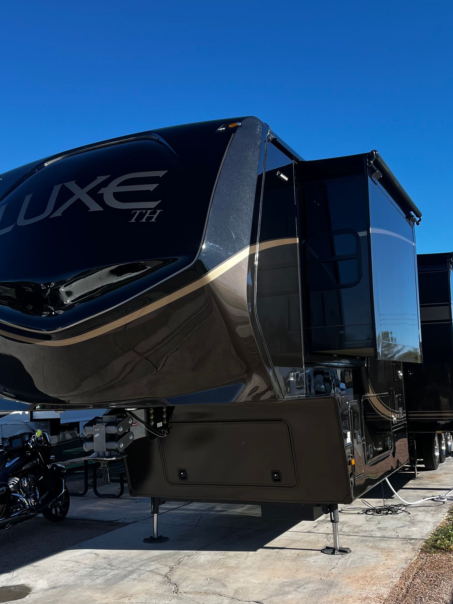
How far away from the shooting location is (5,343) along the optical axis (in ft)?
13.1

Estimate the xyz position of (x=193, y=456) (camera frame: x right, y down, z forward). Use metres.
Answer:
(-0.28, 1.29, 5.25)

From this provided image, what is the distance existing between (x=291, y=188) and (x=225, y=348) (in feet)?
4.89

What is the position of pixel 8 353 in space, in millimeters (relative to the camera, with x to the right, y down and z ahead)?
(-1394, 333, 4037)

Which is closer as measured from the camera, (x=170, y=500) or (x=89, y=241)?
(x=89, y=241)

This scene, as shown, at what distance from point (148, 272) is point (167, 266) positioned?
4.9 inches

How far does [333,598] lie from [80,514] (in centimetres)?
445

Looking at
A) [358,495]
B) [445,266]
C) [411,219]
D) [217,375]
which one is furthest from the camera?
[445,266]

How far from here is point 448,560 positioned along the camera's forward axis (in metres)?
4.99

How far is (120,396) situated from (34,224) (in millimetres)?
1247

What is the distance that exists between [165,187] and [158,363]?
1075mm

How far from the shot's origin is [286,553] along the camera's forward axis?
558cm

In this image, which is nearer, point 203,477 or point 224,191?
point 224,191

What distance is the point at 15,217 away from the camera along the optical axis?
4.31m

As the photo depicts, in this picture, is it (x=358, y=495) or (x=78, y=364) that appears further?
(x=358, y=495)

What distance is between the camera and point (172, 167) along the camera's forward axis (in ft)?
13.1

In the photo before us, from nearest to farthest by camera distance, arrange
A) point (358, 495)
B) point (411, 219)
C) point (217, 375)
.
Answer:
point (217, 375), point (358, 495), point (411, 219)

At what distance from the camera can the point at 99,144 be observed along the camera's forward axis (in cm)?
445

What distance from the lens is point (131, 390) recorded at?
3961mm

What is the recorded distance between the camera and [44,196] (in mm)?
4271

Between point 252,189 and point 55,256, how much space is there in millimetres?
1306

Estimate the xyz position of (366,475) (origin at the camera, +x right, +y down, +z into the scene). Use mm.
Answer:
(1156, 1429, 5136)

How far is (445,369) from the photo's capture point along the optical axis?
25.3ft
